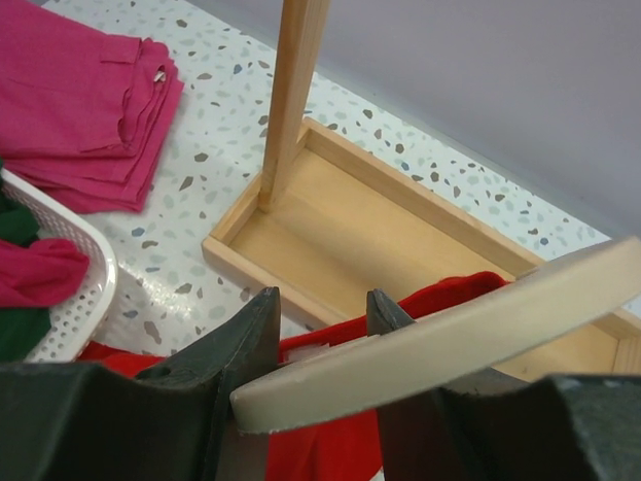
farther from camera (the point at (626,352) vs the point at (289,34))	the point at (626,352)
the point at (375,7) distance from the point at (610,33)	295 mm
lens-to-point at (375,7) distance	571 mm
